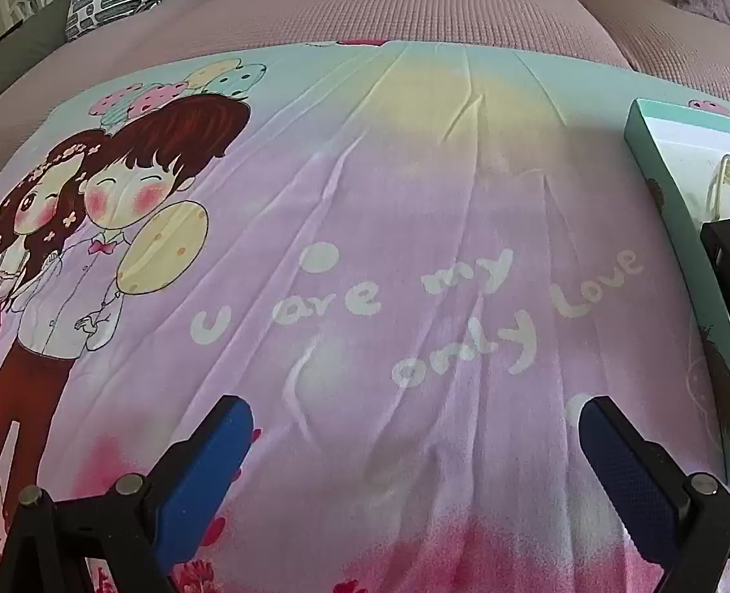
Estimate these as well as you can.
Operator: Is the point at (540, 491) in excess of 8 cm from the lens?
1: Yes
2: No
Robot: 1
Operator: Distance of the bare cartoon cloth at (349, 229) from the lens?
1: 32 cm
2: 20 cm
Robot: 2
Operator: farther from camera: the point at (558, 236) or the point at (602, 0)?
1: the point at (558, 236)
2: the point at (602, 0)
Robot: 2
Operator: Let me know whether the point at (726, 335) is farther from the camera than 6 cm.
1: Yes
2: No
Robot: 1
